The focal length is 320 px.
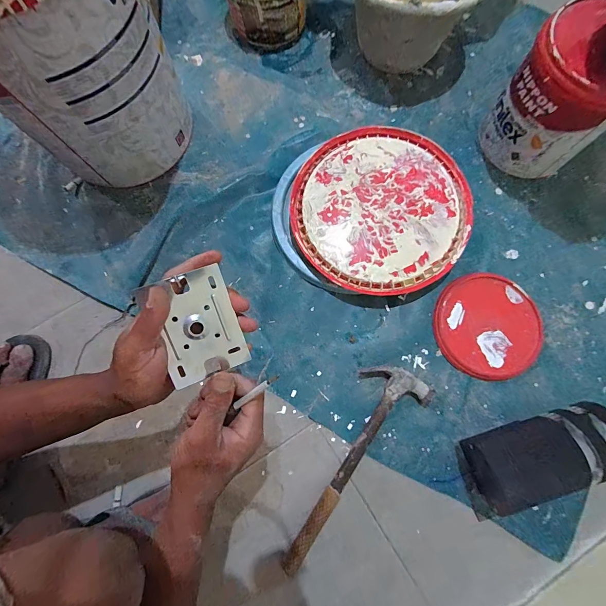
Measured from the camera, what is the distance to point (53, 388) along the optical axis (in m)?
0.302

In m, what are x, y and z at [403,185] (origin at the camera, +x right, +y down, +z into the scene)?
(0.178, -0.208, 0.572)

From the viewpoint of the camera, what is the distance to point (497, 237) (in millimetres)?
593

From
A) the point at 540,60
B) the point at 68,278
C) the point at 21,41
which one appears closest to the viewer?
the point at 21,41

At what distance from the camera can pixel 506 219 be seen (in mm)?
600

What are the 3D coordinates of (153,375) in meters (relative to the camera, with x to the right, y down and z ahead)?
(-0.135, 0.065, 0.289)

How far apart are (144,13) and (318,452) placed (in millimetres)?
691

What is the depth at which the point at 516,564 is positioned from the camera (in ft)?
1.536

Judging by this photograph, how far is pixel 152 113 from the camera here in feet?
1.709

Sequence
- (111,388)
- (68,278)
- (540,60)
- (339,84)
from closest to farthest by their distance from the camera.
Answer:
(111,388) < (540,60) < (68,278) < (339,84)

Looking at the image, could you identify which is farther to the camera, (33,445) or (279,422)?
(279,422)

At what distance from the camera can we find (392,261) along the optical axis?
0.545 metres

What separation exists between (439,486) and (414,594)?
149 millimetres

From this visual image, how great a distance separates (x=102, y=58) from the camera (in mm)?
408

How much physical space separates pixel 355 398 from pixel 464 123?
0.585m

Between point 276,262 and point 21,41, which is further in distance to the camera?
point 276,262

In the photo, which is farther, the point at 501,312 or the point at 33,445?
the point at 501,312

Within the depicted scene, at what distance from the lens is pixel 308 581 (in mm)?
479

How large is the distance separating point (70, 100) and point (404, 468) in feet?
2.360

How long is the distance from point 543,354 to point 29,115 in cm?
86.8

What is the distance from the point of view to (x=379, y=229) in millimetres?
559

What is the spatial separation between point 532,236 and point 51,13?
756 mm

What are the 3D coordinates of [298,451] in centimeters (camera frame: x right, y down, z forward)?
(-0.8, 24.1, 51.9)
